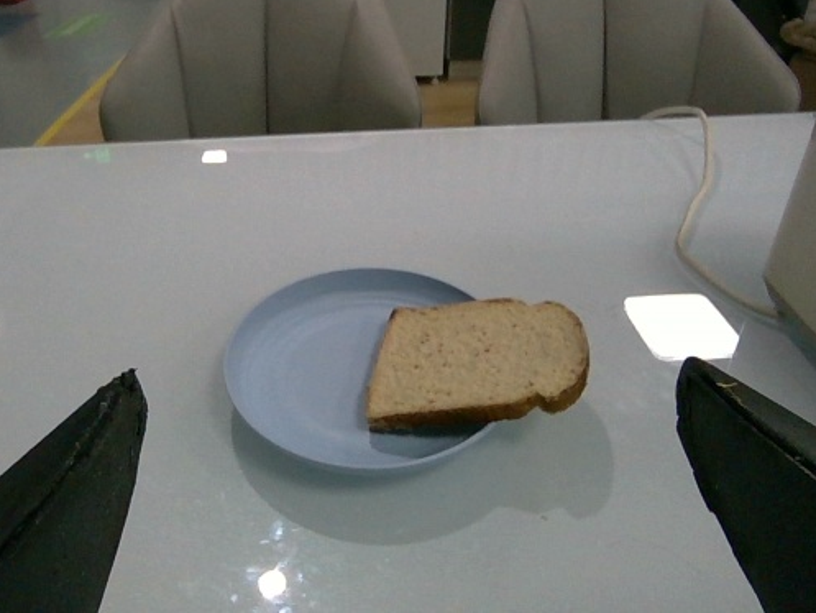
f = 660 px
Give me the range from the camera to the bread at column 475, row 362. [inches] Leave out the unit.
16.5
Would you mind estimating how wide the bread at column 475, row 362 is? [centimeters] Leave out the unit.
13.7
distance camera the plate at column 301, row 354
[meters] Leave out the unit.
0.480
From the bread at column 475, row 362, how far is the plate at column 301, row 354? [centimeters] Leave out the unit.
12.9
